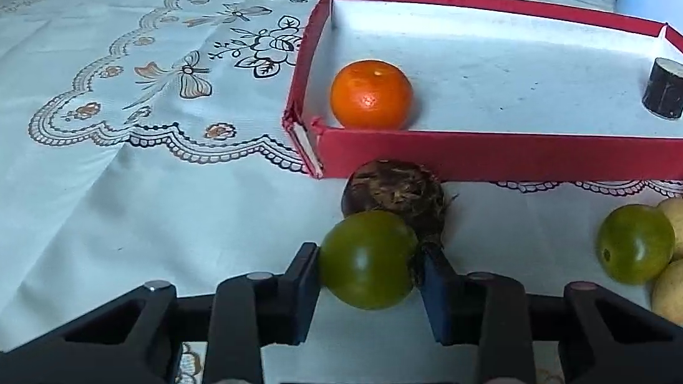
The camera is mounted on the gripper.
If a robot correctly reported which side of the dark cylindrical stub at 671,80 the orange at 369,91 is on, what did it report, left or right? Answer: left
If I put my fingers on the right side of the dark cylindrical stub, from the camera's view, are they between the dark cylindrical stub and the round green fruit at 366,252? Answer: no
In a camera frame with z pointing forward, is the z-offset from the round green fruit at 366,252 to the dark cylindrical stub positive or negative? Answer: positive
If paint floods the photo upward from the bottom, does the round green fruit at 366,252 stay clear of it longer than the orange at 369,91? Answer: no
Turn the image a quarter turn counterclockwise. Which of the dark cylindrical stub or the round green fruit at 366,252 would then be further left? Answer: the dark cylindrical stub
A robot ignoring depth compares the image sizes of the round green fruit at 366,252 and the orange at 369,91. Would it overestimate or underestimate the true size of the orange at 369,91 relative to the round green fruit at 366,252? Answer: underestimate
